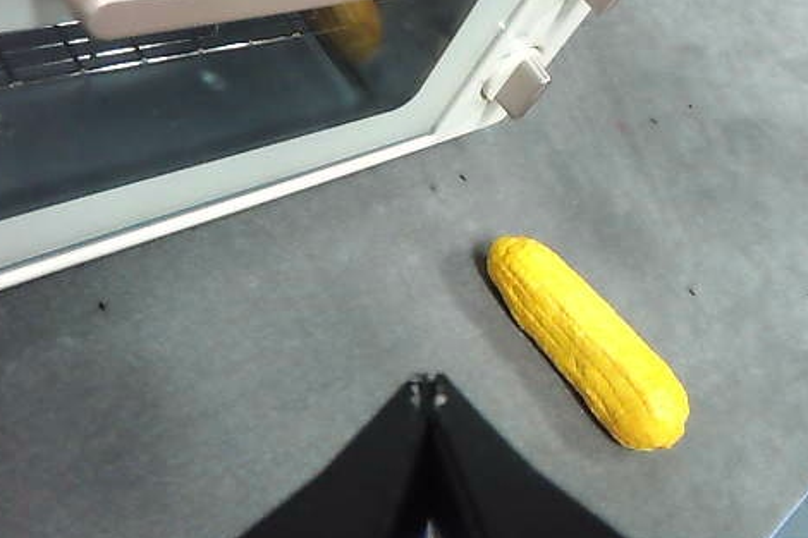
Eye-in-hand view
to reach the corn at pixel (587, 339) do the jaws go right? Yes.
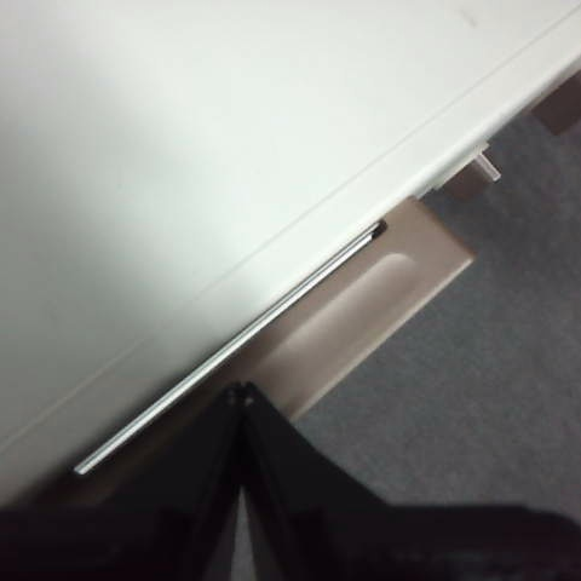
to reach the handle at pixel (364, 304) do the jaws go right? Yes.
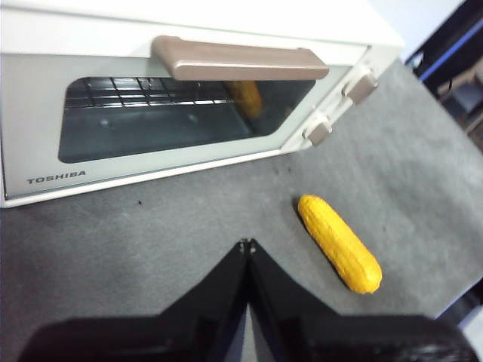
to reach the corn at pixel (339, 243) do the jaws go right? Yes.
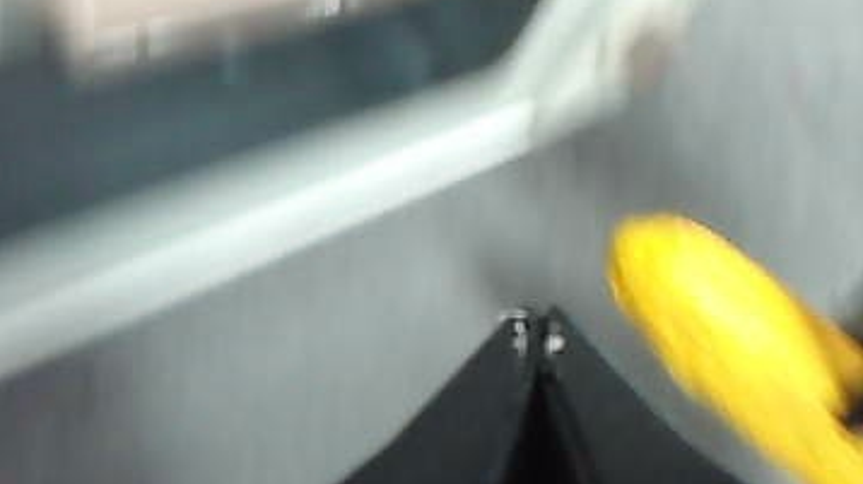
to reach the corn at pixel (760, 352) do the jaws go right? Yes.
